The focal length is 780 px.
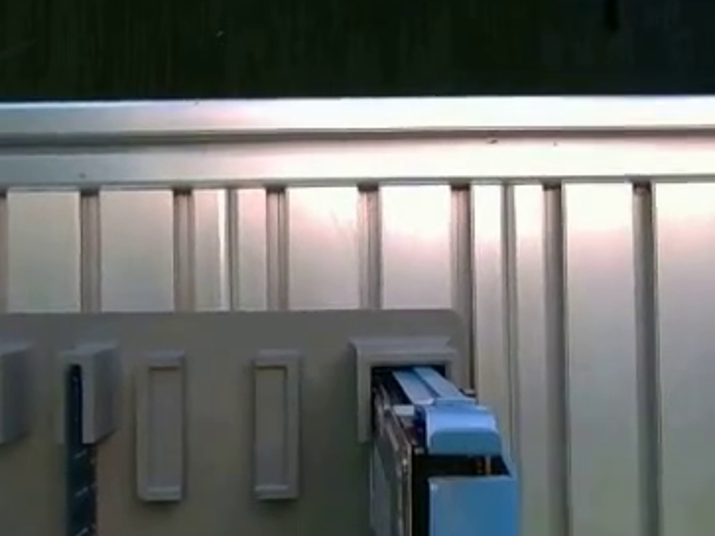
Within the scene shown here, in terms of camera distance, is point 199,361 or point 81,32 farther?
point 81,32

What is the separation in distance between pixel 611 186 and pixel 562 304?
5.6cm

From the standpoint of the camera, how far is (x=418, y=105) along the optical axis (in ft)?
1.100

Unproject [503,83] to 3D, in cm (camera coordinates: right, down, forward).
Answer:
(21.8, -27.5, 116.2)

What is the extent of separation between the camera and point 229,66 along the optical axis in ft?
3.780

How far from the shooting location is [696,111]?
0.337 metres

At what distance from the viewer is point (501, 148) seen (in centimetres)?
33.7

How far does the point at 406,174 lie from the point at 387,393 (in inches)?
4.32

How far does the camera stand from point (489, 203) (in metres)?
0.336

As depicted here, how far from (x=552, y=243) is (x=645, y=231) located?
0.138 feet

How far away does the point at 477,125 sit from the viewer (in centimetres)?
33.5

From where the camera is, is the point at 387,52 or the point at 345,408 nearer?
the point at 345,408

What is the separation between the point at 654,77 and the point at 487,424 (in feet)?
3.703

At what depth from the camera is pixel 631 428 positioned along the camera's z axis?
335 millimetres

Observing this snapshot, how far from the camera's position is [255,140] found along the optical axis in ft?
1.100

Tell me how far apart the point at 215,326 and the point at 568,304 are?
15.0 cm

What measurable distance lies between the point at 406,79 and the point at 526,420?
2.929 ft

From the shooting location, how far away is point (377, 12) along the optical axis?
3.799 feet

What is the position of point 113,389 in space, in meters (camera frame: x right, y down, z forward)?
(-0.099, 0.049, 0.318)

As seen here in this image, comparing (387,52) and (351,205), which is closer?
(351,205)

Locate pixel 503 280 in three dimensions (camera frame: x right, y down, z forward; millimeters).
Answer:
(63, 5, 336)
